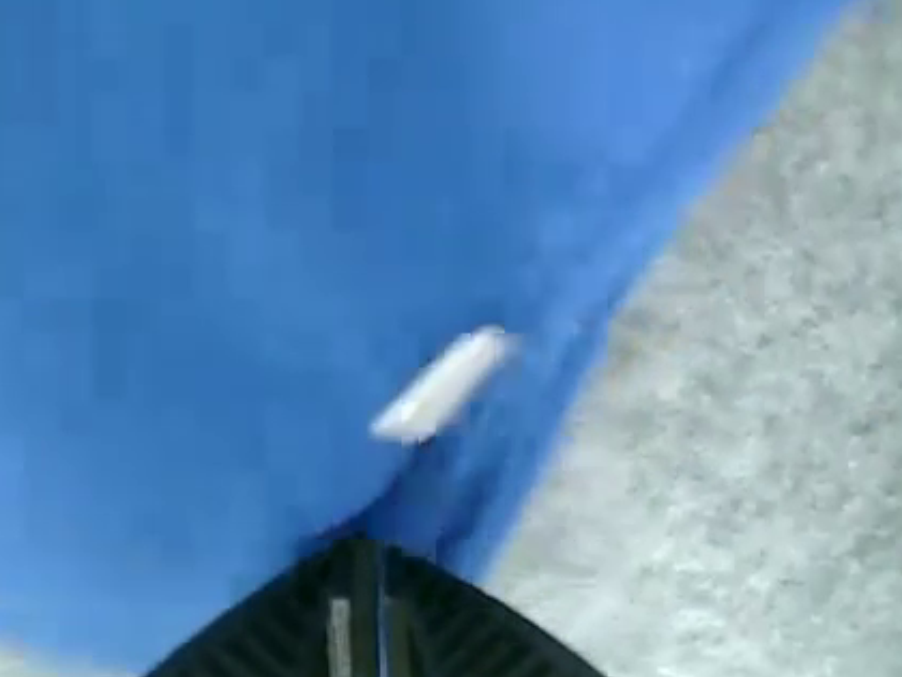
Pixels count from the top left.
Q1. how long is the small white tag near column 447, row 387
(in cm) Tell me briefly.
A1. Roughly 2.3 centimetres.

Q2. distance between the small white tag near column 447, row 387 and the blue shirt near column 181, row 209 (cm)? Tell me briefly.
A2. approx 4.3 centimetres

